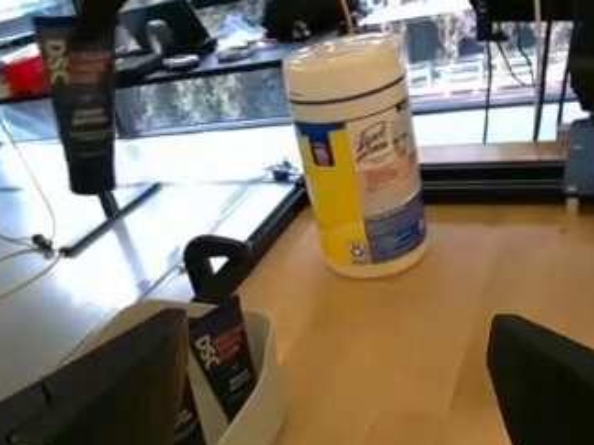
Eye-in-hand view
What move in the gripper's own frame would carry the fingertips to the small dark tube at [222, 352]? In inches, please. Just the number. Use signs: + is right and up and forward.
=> -2, -6, 10
